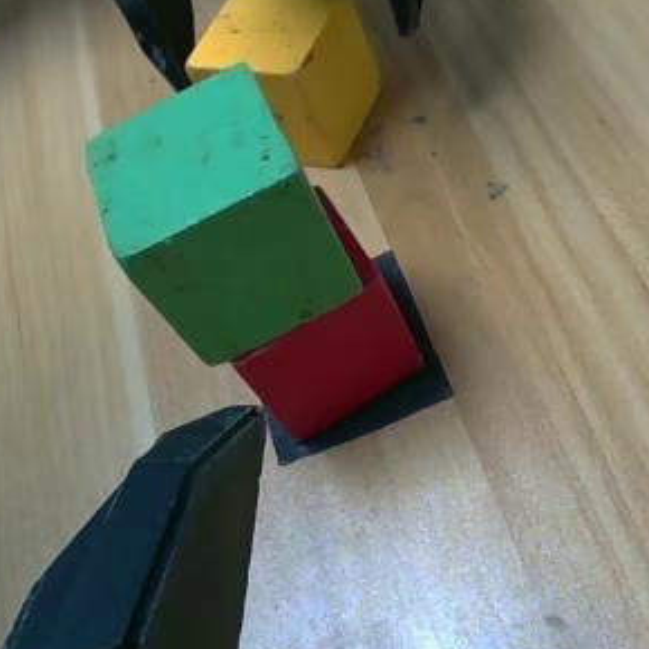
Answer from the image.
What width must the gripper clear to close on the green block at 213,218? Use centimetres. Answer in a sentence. The breadth of the green block at 213,218 is about 4 cm.
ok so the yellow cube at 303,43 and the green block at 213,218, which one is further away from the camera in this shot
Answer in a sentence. For the yellow cube at 303,43 versus the green block at 213,218, the deeper object is the yellow cube.
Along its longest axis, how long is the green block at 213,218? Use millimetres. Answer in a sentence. Measured end to end, the green block at 213,218 is approximately 57 mm.
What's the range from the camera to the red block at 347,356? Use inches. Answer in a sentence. The estimated depth of the red block at 347,356 from the camera is 9 in.
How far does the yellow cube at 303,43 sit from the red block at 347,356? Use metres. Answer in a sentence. The vector from the red block at 347,356 to the yellow cube at 303,43 has a length of 0.11 m.
